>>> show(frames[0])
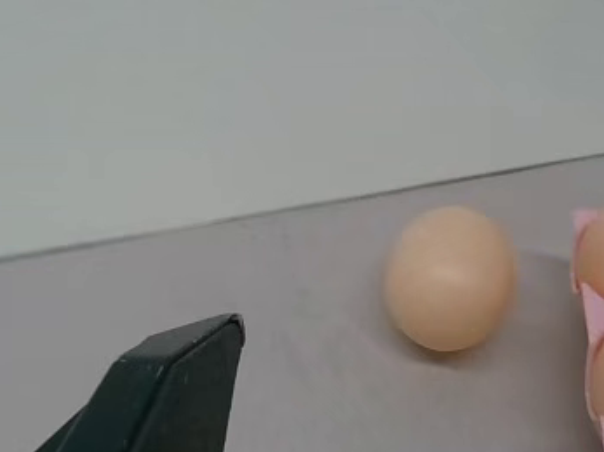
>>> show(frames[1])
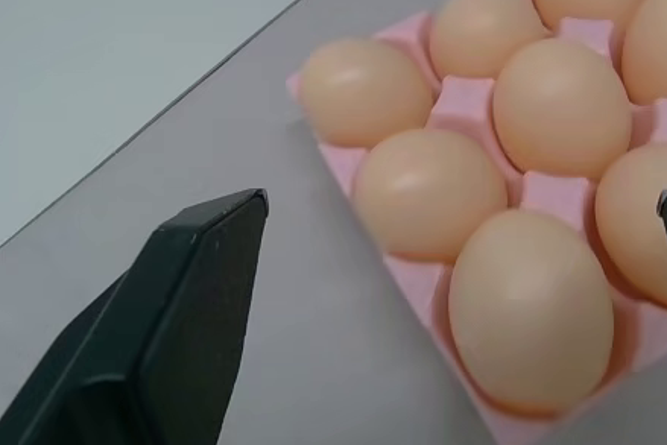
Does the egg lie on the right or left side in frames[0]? right
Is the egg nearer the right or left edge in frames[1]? right
